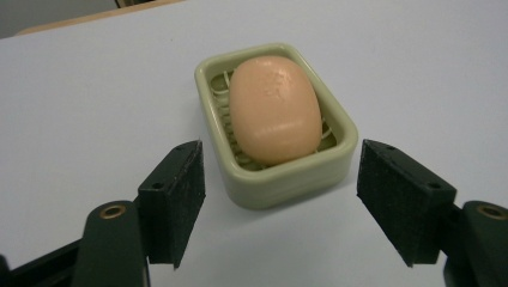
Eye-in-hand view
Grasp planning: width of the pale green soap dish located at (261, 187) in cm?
8.4 cm
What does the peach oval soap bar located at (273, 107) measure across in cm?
5.5 cm
